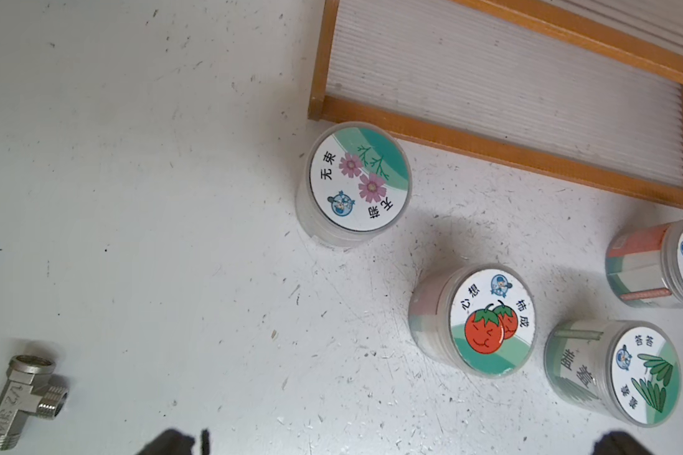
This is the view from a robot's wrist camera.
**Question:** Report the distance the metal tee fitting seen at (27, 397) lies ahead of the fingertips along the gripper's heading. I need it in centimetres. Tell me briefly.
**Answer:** The metal tee fitting seen at (27, 397): 13.7 cm.

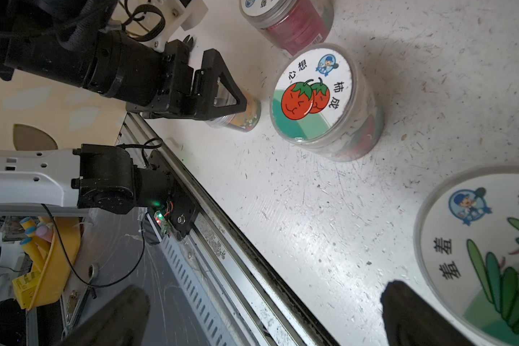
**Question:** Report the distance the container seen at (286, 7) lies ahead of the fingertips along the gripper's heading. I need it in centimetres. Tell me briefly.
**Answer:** The container seen at (286, 7): 22.6 cm.

